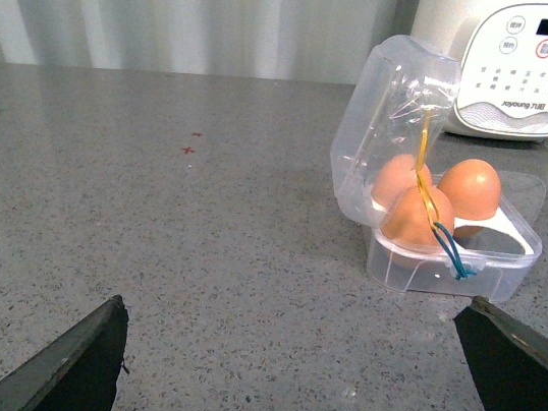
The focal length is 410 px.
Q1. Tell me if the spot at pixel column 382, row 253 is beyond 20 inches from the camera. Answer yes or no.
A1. no

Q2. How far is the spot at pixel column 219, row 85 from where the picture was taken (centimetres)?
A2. about 68.1 centimetres

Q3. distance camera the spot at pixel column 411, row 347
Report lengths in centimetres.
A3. about 22.1 centimetres

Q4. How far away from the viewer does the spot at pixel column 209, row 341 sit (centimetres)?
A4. about 21.3 centimetres

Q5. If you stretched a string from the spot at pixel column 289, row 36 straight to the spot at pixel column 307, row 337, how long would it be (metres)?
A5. about 0.607 metres

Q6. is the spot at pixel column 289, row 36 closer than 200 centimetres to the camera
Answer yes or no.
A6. yes

